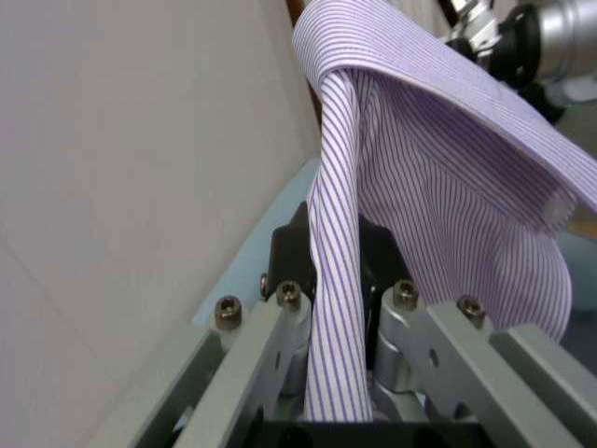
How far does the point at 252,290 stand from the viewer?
2.181 feet

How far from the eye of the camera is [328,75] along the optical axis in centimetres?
13.9

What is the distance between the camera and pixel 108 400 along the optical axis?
53.2 centimetres

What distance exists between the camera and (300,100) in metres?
1.06
